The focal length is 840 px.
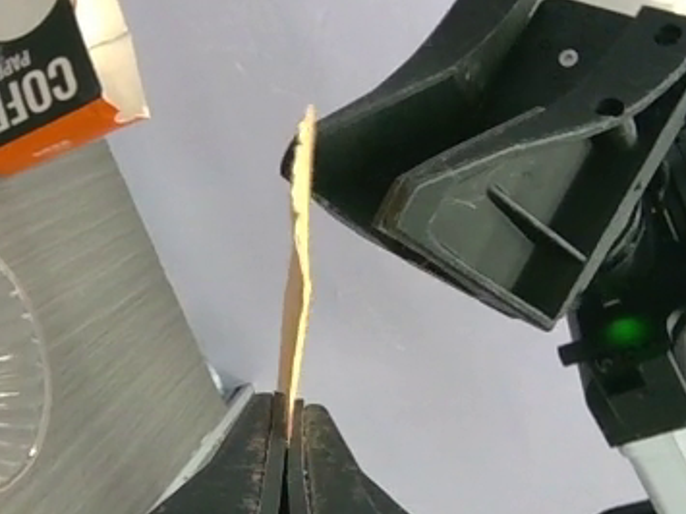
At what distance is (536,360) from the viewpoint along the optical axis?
819 mm

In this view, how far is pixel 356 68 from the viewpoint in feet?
2.554

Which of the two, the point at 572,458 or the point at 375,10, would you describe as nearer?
the point at 375,10

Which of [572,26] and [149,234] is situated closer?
[572,26]

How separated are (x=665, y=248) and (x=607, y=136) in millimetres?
124

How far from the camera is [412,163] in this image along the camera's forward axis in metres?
0.259

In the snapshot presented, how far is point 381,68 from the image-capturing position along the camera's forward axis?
0.775 m

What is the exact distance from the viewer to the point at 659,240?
13.81 inches

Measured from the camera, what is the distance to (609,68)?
24.8 centimetres

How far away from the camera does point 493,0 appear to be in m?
0.278

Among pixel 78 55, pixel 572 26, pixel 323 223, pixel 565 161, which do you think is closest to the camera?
pixel 565 161

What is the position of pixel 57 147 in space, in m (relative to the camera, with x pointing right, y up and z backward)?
(-0.202, 0.077, -0.585)

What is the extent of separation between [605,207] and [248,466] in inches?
6.96

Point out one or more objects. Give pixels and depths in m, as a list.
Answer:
- coffee filter box (26,43): 0.554 m

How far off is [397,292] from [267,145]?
191mm

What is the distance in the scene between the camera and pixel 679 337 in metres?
0.364

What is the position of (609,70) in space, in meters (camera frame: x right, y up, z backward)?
(0.076, 0.053, -0.248)

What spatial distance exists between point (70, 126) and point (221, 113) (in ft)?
0.891
